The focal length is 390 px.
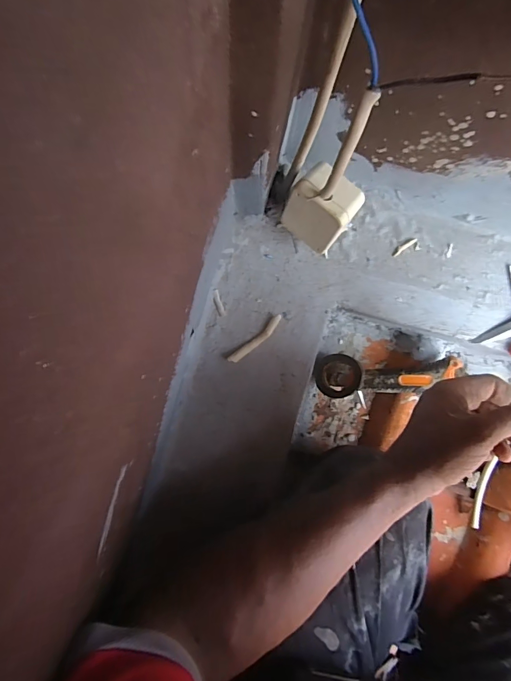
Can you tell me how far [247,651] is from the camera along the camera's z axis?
30.5 cm

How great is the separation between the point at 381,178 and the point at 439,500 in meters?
0.45

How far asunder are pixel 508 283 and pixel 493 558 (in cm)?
36.8

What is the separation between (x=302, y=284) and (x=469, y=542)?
16.93 inches

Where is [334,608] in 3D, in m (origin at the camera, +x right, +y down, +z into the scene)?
(0.071, 0.241, 0.349)

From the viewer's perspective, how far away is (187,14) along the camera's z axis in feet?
0.46

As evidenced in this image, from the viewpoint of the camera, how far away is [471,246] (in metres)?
0.43

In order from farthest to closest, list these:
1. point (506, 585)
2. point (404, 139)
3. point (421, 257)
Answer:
point (506, 585) → point (421, 257) → point (404, 139)

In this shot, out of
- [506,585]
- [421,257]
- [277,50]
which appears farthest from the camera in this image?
[506,585]

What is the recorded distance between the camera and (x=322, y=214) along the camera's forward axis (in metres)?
0.34

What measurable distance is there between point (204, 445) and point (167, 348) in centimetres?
18.2

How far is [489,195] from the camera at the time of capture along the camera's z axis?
36.4 centimetres

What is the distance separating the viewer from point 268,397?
1.465 ft

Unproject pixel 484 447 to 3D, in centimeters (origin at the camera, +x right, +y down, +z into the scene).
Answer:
(18.1, 8.5, 30.7)

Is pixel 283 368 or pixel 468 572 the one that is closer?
pixel 283 368

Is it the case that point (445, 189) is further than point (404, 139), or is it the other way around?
point (445, 189)

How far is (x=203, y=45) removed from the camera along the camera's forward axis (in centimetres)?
16.6

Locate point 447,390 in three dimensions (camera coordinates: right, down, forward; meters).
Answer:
(0.178, 0.046, 0.360)

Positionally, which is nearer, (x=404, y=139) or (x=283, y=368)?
(x=404, y=139)

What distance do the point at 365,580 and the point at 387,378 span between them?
223 mm

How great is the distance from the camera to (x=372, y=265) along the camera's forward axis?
1.406 feet

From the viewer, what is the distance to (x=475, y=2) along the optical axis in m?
0.21

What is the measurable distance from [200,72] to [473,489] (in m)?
0.57
